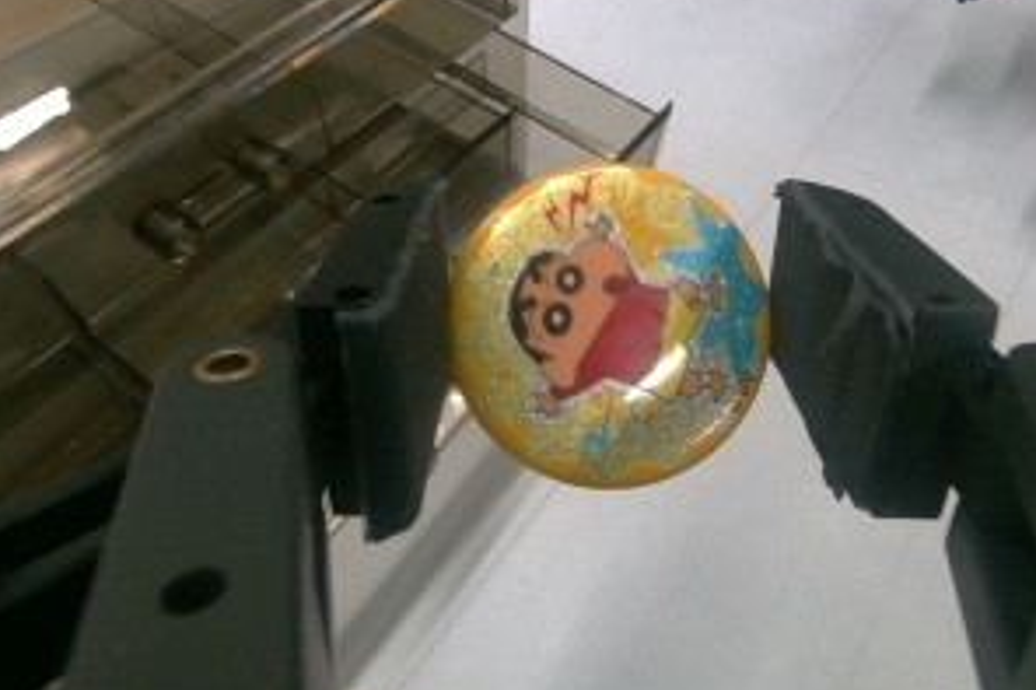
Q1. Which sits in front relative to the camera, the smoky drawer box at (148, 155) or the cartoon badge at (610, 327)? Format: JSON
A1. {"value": "cartoon badge"}

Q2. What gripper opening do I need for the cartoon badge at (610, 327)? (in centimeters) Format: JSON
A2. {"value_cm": 3.9}

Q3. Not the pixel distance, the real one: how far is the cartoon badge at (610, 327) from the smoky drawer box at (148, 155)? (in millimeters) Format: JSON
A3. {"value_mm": 109}

